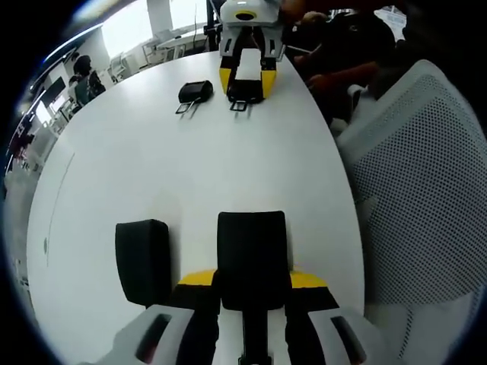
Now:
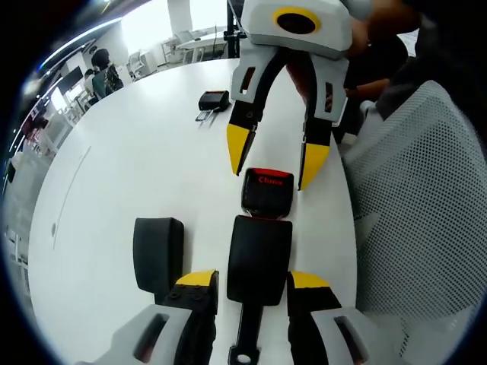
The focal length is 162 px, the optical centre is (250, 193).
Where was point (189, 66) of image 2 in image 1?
[170, 63]
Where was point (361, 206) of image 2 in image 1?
[360, 189]
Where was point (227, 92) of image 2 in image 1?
[207, 82]
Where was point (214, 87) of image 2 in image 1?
[195, 78]
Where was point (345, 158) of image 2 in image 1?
[338, 141]
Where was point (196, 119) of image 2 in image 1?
[177, 112]
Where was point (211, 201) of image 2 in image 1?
[196, 197]
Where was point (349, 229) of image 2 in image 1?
[350, 215]
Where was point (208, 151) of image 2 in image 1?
[190, 144]
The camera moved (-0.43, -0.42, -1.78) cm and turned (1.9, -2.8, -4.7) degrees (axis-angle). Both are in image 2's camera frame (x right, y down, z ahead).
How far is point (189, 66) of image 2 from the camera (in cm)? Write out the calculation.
Same point in image 1: (170, 63)
Lens distortion: too large to triangulate
Depth ≈ 41.5 cm
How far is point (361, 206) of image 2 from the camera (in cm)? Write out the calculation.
Same point in image 1: (360, 189)
Lens distortion: too large to triangulate
Depth ≈ 17.4 cm
